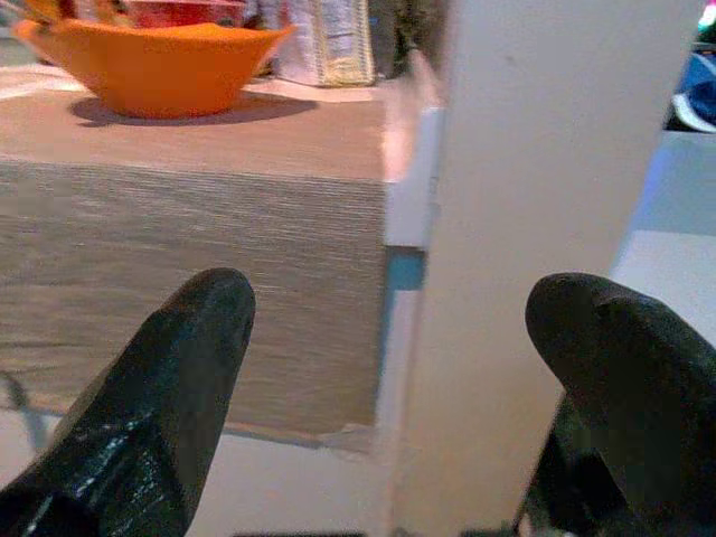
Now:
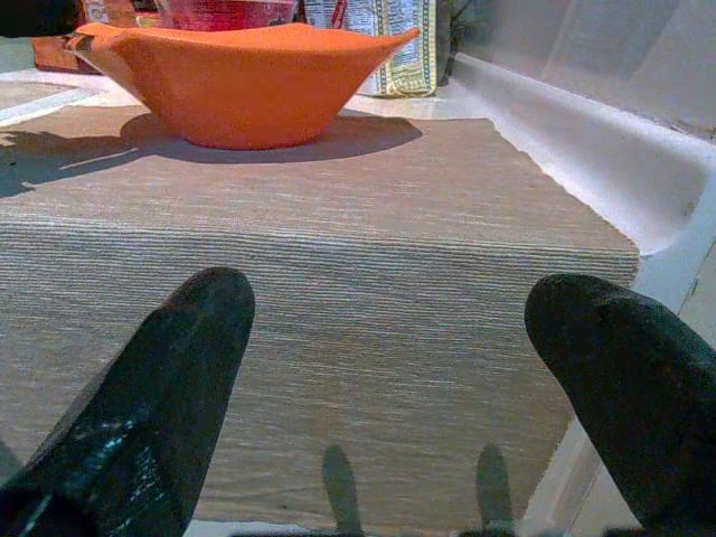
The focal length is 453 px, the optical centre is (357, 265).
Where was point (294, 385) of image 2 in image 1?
[163, 288]
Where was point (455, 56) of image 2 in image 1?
[409, 52]
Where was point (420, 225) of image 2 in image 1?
[241, 162]
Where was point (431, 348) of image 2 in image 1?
[253, 256]
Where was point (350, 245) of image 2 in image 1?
[182, 173]
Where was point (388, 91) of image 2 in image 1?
[325, 81]
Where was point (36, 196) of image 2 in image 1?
out of view
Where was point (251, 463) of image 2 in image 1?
hidden
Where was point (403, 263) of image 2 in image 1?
[219, 187]
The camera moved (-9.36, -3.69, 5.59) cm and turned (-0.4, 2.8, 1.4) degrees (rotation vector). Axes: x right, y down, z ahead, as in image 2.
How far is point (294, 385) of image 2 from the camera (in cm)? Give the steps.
Match in image 1: (163, 288)
Lens distortion: small
With the camera's turn undone = (163, 288) rotated by (0.4, -2.8, -1.4) degrees = (137, 290)
Disparity in x = 137 - 294 = -157 px
Pixels from centre = 137 - 357 = -220 px
Depth = (focal length * move right - pixels from centre * move ahead) / disparity = (453 * (-9.36) - (-220) * 5.59) / (-157) = (-4240.08 - (-1229.8)) / (-157) = -3010.28 / (-157) = 19.2 cm
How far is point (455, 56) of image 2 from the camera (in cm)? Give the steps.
Match in image 1: (409, 52)
Lens distortion: small
With the camera's turn undone = (409, 52) rotated by (0.4, -2.8, -1.4) degrees = (382, 48)
Disparity in x = 382 - 455 = -73 px
Pixels from centre = 382 - 357 = 25 px
Depth = (focal length * move right - pixels from centre * move ahead) / disparity = (453 * (-9.36) - 25 * 5.59) / (-73) = (-4240.08 - 139.75) / (-73) = -4379.83 / (-73) = 60.0 cm
